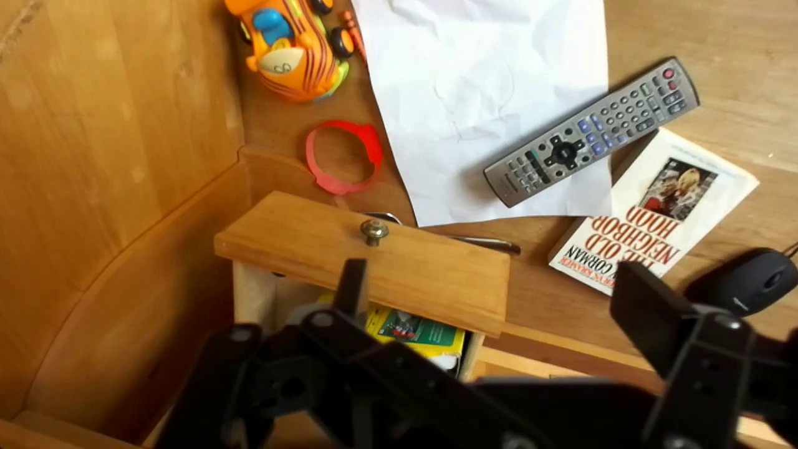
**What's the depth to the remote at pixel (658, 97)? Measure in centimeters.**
39.8 centimeters.

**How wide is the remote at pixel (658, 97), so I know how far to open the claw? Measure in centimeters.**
4.9 centimeters.

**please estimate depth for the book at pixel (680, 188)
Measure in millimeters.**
431 millimeters.

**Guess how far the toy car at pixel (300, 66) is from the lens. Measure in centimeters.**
41.7 centimeters.

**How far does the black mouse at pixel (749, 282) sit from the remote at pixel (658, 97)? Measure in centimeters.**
21.8 centimeters.

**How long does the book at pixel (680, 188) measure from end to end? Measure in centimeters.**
17.7 centimeters.

